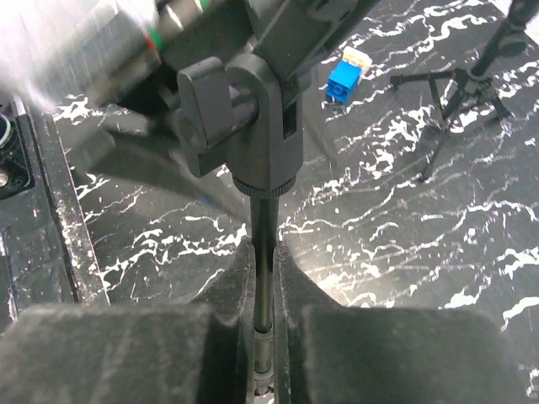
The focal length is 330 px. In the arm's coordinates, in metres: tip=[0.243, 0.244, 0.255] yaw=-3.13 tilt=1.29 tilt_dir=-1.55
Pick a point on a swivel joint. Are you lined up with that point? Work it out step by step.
Swivel joint: at (253, 126)
Spot straight below the gripper: (266, 249)
Gap right in the picture ≈ -0.002 m
Gap up in the picture ≈ 0.020 m
Picture right, in the arm's axes = (cos(yaw), sin(yaw)) = (cos(-3.13), sin(-3.13)) = (-1.000, -0.012)
Picture up, in the arm's axes = (-sin(yaw), cos(yaw)) = (0.012, -1.000)
Move = gap right × picture right + gap up × picture up = -0.002 × (-1.000, -0.012) + 0.020 × (0.012, -1.000) = (0.002, -0.020) m
New position = tip + move = (0.243, 0.244) + (0.002, -0.020) = (0.245, 0.224) m
Distance to move = √(0.002² + (-0.020)²) = 0.02010 m
Lined up (within 0.02 m)? 0.02010 ≥ 0.02, so no
